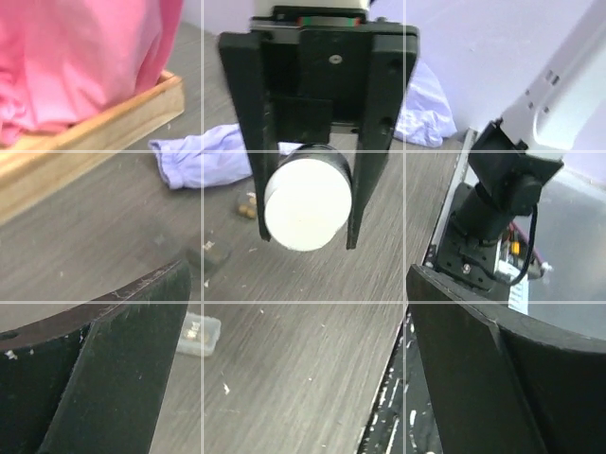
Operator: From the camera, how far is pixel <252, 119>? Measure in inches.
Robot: 8.3 inches
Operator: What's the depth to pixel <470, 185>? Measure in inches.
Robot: 22.4 inches
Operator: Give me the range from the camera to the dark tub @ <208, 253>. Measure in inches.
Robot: 14.3 inches
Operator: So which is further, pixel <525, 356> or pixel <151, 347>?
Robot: Pixel <151, 347>
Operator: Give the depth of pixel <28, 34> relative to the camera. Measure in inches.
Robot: 17.5 inches
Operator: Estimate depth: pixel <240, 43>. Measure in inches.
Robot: 7.2 inches
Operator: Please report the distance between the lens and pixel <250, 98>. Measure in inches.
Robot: 8.0 inches
